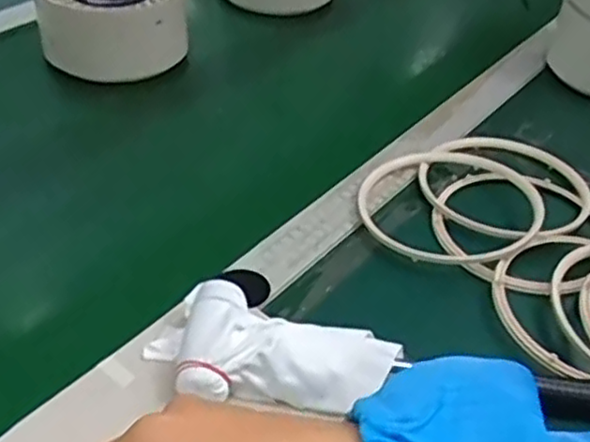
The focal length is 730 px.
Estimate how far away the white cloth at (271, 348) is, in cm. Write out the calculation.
Endpoints: (167, 328), (364, 398)
True size ≈ 12.3 cm
Apparent size = √((364 − 167)² + (398 − 328)²) = 209 px
Distance from the camera = focal length × true size ÷ apparent size = 730 × 12.3 ÷ 209 = 43.0 cm
